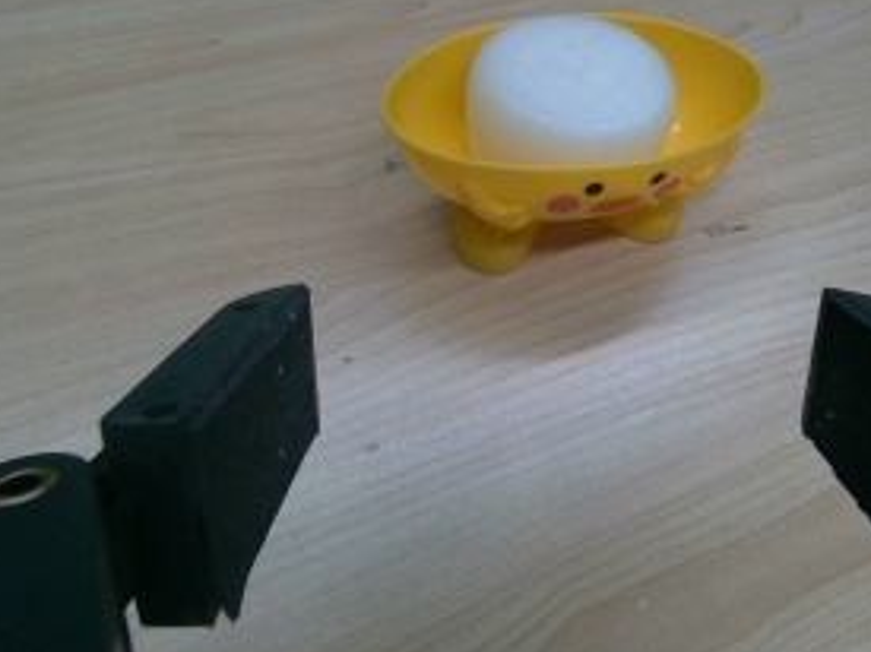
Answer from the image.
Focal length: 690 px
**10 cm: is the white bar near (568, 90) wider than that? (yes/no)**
no

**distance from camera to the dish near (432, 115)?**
22.7 cm

